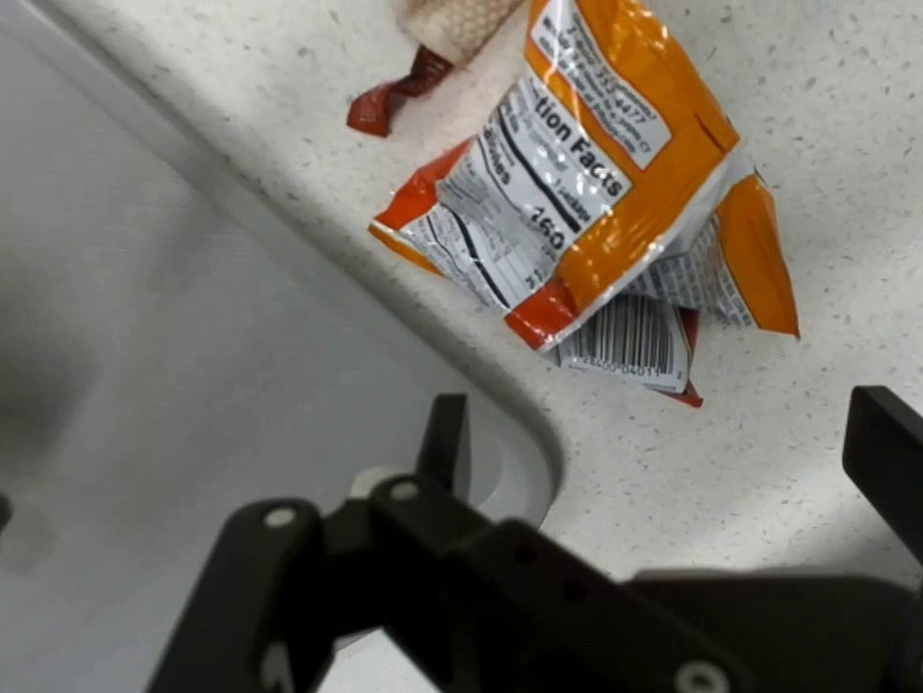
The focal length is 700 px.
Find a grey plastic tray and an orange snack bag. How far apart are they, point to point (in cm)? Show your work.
Grey plastic tray: at (162, 376), depth ≈ 26.6 cm
Orange snack bag: at (599, 174), depth ≈ 15.5 cm
Difference in the image plane ≈ 16.1 cm
Depth difference = 26.6 − 15.5 = 11.1 cm
Straight-line distance = √(difference in the image plane² + depth difference²) = √(16.1² + 11.1²) = 19.6 cm
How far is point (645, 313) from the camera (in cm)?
19.6
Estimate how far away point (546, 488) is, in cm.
29.1
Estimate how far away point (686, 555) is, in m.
0.33
